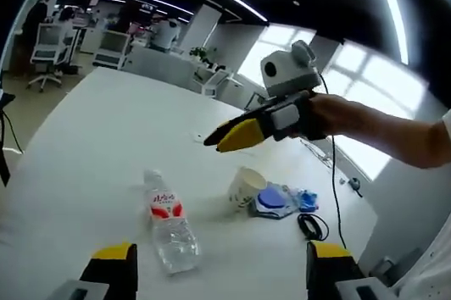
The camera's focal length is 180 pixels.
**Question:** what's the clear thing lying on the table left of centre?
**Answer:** a plastic bottle

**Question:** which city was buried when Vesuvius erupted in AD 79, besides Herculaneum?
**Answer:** Pompeii was buried by the eruption of Vesuvius in AD 79.

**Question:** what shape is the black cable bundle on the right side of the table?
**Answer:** coiled into a loop

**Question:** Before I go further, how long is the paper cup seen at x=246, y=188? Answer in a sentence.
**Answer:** The true length of the paper cup seen at x=246, y=188, not its pixel size, is 9 cm.

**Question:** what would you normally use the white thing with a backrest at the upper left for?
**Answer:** sitting on

